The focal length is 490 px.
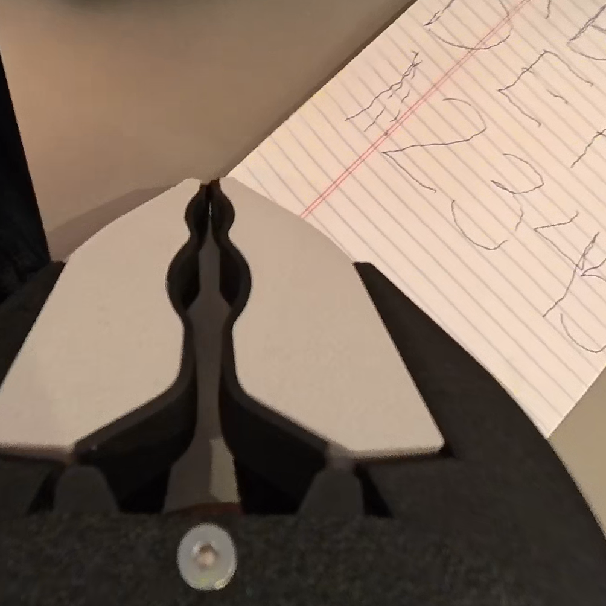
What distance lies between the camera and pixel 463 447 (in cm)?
7.3

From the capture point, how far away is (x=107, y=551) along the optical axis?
2.03 inches

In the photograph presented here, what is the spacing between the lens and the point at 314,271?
0.312 ft

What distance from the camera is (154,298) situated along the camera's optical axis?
8.4 cm

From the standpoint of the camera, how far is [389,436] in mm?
72

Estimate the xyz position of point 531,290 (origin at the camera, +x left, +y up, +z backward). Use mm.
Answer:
(-73, 7, -181)

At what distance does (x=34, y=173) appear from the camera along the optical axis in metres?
0.138

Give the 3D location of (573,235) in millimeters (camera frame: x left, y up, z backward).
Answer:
(-90, 26, -185)

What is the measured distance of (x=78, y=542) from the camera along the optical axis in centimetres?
5.2

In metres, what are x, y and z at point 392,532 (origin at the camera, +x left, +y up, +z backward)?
(-0.008, -0.023, -0.059)

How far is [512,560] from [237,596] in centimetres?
3.1

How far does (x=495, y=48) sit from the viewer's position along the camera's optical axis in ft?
0.589

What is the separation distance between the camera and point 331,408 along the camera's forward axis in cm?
7.4
